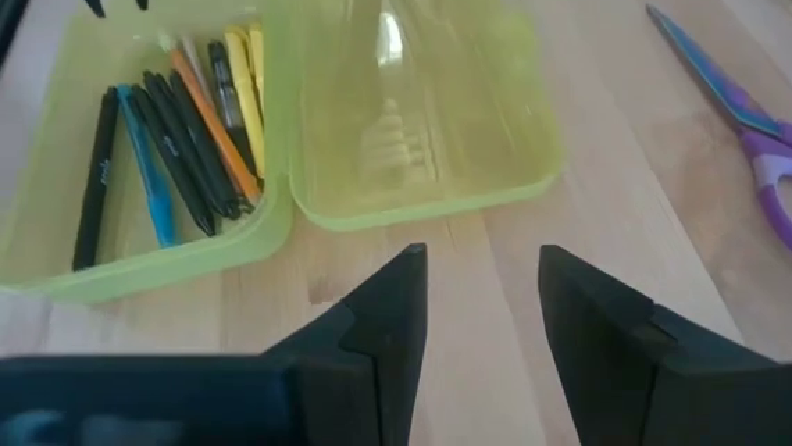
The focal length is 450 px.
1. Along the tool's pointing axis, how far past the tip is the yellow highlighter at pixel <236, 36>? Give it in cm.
23.4 cm
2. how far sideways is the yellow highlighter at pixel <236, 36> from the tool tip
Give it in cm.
15.5 cm left
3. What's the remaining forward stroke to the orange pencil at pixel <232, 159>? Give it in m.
0.152 m
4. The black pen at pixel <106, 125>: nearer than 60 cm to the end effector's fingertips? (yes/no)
yes
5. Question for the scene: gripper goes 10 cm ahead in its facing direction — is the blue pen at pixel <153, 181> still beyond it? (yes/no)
yes
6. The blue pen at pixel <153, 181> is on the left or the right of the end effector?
left
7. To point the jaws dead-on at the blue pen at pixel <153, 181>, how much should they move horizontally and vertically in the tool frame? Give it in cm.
17.9 cm left; 2.8 cm down
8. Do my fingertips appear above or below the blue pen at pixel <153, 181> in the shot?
below
